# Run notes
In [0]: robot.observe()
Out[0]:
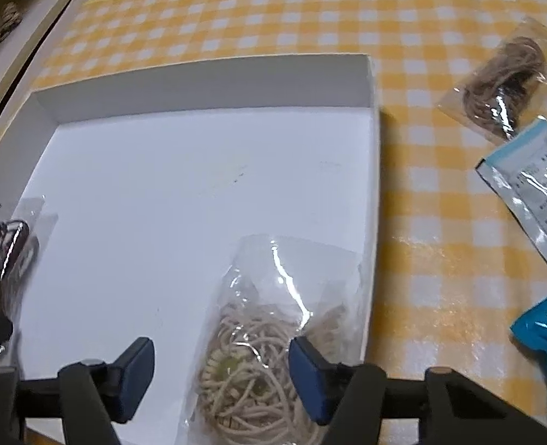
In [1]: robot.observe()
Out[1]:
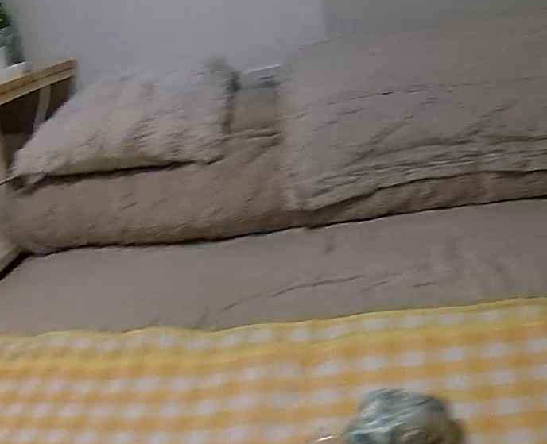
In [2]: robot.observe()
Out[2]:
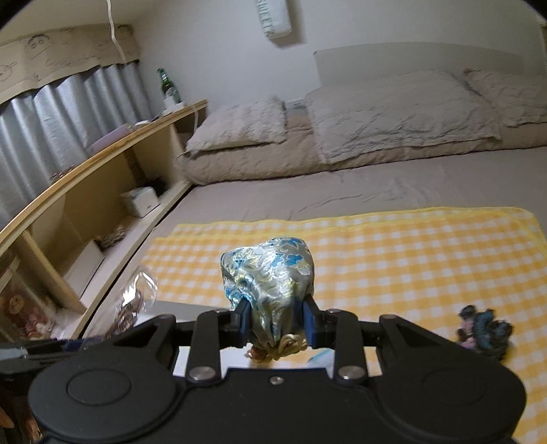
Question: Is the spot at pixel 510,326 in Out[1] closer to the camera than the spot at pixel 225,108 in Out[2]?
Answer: Yes

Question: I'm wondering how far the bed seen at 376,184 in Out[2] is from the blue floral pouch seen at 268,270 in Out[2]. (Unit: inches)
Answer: 24.7

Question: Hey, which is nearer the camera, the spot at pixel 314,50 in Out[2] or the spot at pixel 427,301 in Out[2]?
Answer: spot at pixel 427,301 in Out[2]

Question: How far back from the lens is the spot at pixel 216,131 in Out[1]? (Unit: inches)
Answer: 39.5

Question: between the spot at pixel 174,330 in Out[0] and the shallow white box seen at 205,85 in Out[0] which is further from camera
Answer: shallow white box seen at 205,85 in Out[0]

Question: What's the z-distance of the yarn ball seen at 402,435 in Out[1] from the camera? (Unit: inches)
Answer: 14.7

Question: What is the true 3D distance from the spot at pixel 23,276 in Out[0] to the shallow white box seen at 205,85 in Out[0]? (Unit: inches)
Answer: 8.5

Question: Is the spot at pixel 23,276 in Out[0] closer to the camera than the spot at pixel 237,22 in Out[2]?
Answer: Yes

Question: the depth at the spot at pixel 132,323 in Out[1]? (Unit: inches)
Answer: 28.6

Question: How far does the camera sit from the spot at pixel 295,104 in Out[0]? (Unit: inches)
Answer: 12.2

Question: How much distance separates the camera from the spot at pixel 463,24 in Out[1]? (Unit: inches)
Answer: 41.2

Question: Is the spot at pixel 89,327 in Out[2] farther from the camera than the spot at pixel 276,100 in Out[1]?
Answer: No

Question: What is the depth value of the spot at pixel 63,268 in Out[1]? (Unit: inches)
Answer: 37.0

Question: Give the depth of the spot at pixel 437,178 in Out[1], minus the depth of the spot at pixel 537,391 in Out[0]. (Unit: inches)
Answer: 26.6

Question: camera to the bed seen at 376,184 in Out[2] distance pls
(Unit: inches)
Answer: 26.5

